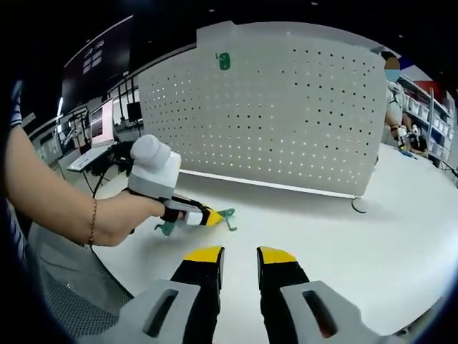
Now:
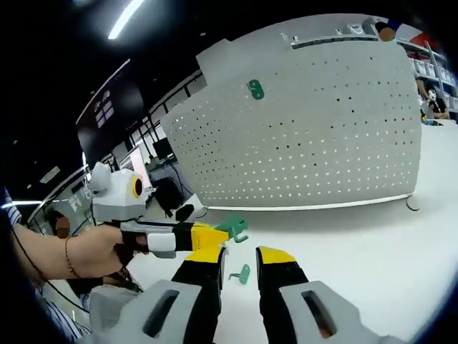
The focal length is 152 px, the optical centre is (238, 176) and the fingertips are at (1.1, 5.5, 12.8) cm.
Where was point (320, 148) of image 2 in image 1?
[279, 136]
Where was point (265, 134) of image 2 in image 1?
[230, 112]
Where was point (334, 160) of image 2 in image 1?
[290, 151]
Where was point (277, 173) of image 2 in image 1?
[232, 150]
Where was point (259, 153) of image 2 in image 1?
[221, 127]
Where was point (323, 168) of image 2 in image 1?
[278, 155]
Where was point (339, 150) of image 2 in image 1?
[297, 142]
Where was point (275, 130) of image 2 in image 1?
[239, 109]
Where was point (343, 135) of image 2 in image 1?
[303, 130]
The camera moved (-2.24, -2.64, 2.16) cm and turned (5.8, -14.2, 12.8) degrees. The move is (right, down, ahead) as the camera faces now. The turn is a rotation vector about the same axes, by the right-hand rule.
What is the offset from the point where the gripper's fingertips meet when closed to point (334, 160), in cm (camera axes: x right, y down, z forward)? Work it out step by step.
In image 1: (290, 151)
Lens distortion: large, but it has little effect on this depth
With the camera's turn undone = (290, 151) rotated by (-5.8, 14.2, -12.8) degrees = (329, 148)
Shift in y = 148 - 160 = -12 px
Pixels from centre = 148 - 176 = -28 px
Depth = (focal length · move down - pixels from centre · move ahead) / shift = (152 · (-2.64) - (-28) · 2.16) / (-12) = (-401.28 - (-60.48)) / (-12) = -340.8 / (-12) = 28.4 cm
Right of the camera ≈ 21.2 cm
Down from the camera ≈ -3.3 cm
Offset = (right, down, depth) - fingertips = (21.2, -3.3, 28.4) - (1.1, 5.5, 12.8) = (20.1, -8.8, 15.6) cm
Between the fingers? no
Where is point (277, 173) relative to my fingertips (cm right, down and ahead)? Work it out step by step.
In image 1: (232, 150)
Lens distortion: too large to triangulate
Estimated depth ≈ 35.6 cm
Right of the camera ≈ 9.4 cm
Down from the camera ≈ -0.5 cm
Offset = (right, down, depth) - fingertips = (9.4, -0.5, 35.6) - (1.1, 5.5, 12.8) = (8.3, -6.0, 22.8) cm
Between the fingers? no
